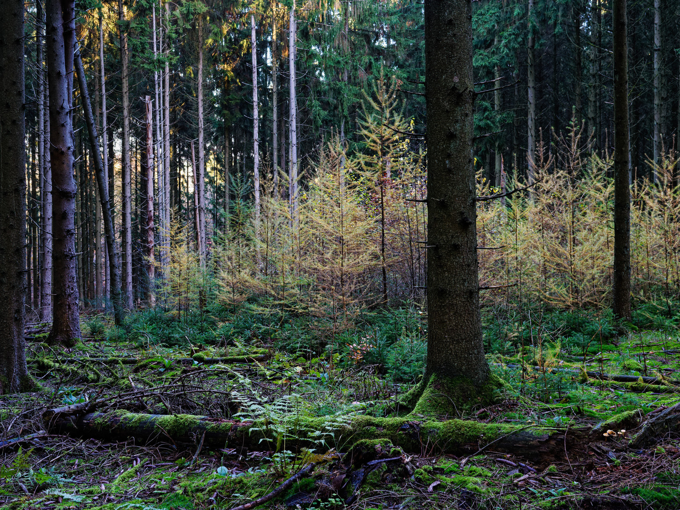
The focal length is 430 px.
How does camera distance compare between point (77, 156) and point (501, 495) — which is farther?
point (77, 156)

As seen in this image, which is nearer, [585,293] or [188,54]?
[585,293]

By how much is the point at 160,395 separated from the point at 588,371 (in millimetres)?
4851

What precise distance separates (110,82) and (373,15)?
12204 mm

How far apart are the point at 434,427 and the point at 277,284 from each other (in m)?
7.28

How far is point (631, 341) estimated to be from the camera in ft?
22.9

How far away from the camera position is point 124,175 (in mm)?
16883

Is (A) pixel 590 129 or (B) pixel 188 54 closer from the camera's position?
(A) pixel 590 129

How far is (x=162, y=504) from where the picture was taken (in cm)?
256

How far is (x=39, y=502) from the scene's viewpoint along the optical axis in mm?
2631

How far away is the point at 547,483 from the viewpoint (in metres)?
2.46

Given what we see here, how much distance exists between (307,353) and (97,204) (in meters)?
20.0

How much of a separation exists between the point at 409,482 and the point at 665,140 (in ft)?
71.3

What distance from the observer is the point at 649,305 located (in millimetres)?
8893

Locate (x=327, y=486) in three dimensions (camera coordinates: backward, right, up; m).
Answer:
(-2.54, -0.07, -1.35)

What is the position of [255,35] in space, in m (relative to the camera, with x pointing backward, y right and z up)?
(-18.49, -3.59, 9.35)

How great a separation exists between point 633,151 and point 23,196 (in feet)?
85.7

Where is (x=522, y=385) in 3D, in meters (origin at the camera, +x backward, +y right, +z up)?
(-4.13, 1.76, -1.25)

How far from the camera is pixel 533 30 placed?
781 inches

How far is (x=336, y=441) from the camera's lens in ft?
10.1

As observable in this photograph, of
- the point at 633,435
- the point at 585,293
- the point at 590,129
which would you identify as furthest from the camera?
the point at 590,129

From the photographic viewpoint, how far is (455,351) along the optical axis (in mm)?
3773

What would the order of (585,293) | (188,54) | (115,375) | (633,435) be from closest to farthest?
1. (633,435)
2. (115,375)
3. (585,293)
4. (188,54)
